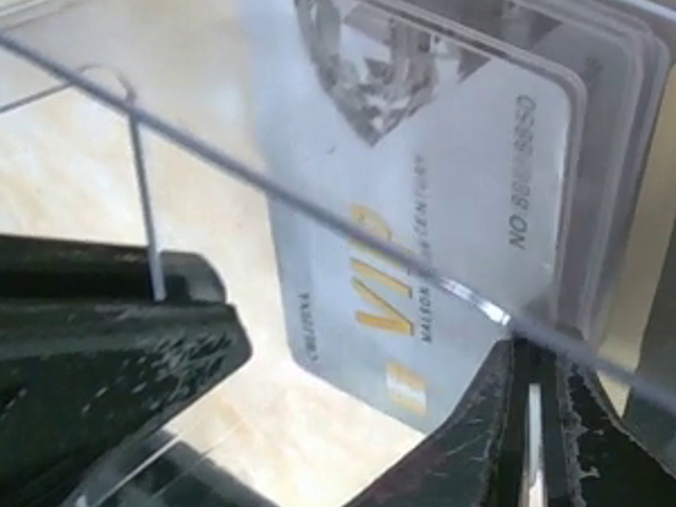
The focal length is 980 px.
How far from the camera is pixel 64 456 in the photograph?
0.159 metres

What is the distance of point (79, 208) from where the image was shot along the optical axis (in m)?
0.256

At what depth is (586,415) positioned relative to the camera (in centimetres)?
10.5

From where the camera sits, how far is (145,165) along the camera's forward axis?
0.226 metres

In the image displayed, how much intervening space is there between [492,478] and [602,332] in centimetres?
5.7

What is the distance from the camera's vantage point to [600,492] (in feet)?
0.278

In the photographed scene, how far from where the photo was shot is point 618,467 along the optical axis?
0.090 metres

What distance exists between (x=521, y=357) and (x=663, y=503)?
0.050 metres

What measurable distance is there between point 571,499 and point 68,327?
0.084 m

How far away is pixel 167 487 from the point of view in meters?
0.315

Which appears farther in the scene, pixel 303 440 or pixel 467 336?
pixel 303 440

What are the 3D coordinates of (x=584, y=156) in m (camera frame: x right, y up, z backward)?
(0.033, 0.013, -0.127)

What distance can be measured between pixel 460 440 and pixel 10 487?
3.25 inches

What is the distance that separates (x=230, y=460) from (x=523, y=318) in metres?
0.161

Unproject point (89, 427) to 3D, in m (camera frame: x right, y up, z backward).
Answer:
(-0.036, -0.026, -0.158)

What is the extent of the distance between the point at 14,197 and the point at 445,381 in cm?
15.4

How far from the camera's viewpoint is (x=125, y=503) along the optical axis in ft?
1.108

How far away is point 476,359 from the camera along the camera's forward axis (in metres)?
0.155

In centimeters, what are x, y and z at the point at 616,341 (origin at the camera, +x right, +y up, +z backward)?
(4.1, -1.3, -14.0)
